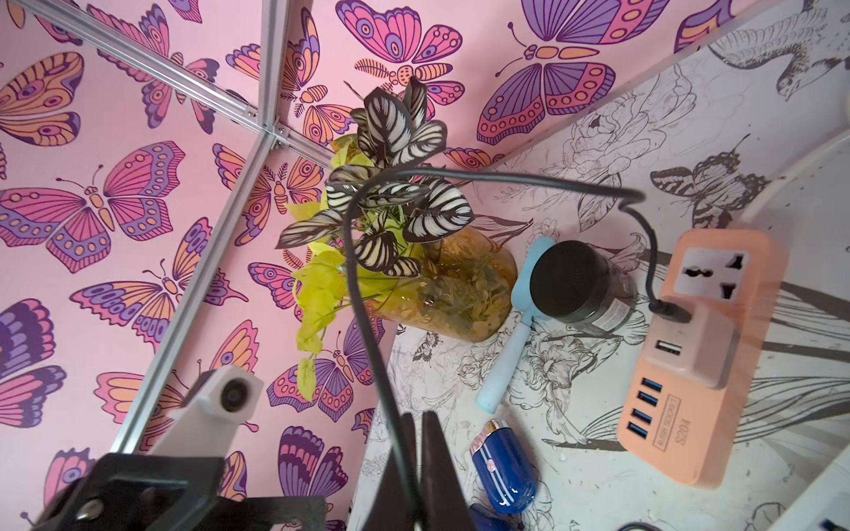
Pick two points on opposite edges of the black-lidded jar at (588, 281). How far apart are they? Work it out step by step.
Actual size ≈ 6.2 cm
Opposite edges: (559, 320), (606, 259)
Apparent size = √((606 − 559)² + (320 − 259)²) = 77 px
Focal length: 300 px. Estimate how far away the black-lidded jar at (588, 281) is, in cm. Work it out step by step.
Depth = focal length × actual size / apparent size = 300 × 6.2 / 77 = 24.2 cm
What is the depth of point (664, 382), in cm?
20.6
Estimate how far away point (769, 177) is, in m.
0.218
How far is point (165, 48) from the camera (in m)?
0.556
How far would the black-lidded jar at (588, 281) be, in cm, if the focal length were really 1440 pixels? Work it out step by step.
Depth = focal length × actual size / apparent size = 1440 × 6.2 / 77 = 115.9 cm
